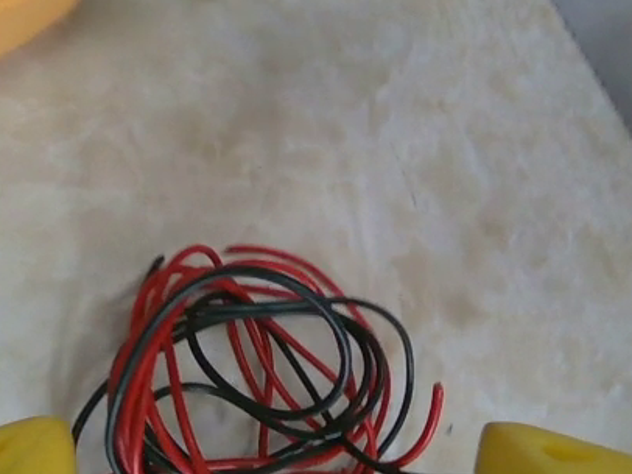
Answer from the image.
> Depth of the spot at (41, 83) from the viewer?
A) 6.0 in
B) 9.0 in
B) 9.0 in
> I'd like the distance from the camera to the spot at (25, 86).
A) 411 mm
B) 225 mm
B) 225 mm
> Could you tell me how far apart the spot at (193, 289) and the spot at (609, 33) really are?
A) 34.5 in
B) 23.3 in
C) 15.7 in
B) 23.3 in
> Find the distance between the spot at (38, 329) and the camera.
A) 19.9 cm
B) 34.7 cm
A) 19.9 cm
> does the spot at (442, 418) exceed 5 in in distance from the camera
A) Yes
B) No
A) Yes
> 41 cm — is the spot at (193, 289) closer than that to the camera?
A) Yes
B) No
A) Yes
